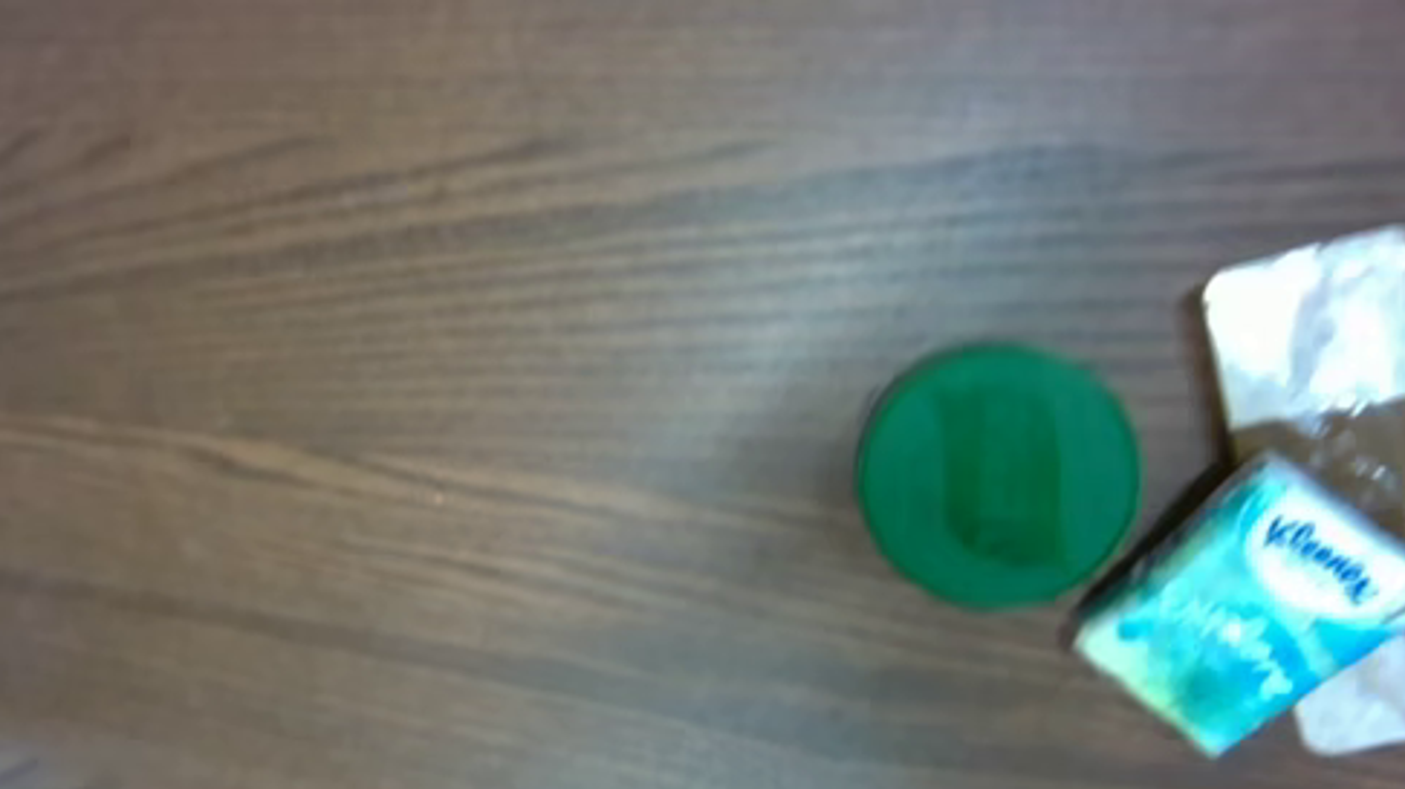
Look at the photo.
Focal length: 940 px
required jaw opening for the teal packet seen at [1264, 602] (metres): 0.075
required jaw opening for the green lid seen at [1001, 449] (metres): 0.064
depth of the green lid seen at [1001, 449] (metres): 0.226
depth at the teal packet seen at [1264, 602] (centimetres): 25.5
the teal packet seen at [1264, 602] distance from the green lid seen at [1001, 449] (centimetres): 9.9
